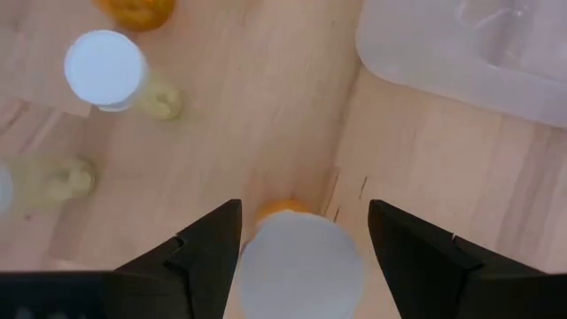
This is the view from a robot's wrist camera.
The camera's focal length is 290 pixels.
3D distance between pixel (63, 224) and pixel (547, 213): 28.1 centimeters
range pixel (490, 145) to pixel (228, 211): 16.4 centimeters
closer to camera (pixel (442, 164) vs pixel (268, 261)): pixel (268, 261)
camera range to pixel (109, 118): 15.4 centimeters
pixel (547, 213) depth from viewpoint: 17.4 centimeters
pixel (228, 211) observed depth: 9.3 centimeters
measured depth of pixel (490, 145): 17.0 centimeters
